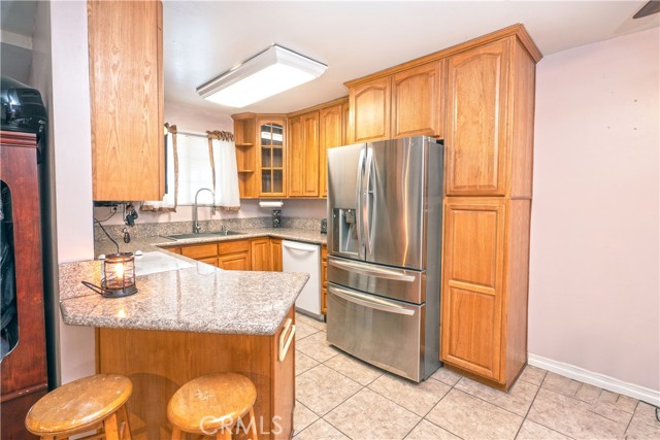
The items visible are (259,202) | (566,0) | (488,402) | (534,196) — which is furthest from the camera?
(259,202)

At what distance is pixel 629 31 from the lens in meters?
2.03

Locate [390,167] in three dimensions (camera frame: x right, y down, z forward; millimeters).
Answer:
(443, -386, 2305)

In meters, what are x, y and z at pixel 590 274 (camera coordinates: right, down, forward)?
(1.87, 0.39, 2.25)

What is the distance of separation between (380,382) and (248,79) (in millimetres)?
2538

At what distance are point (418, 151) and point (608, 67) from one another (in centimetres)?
142

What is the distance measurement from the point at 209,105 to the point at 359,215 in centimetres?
242

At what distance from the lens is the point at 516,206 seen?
2150mm

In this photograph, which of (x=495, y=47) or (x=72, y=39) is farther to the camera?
(x=495, y=47)

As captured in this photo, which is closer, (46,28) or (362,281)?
(46,28)

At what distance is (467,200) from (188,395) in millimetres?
2012

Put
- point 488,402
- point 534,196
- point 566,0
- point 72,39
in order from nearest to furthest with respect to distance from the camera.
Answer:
point 72,39
point 566,0
point 488,402
point 534,196

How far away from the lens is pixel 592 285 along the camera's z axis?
2.25m

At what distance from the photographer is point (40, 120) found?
1455 mm

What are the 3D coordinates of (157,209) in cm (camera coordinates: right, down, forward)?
(-193, -11, 350)

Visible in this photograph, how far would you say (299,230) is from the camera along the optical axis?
4.22 meters

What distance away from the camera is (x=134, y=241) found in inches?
126

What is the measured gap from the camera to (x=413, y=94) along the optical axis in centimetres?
246

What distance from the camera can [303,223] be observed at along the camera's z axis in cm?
427

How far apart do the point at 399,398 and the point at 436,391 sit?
0.94 ft

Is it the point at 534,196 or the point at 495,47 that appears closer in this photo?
the point at 495,47

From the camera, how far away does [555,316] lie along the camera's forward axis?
2400 millimetres

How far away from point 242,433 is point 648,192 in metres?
2.74
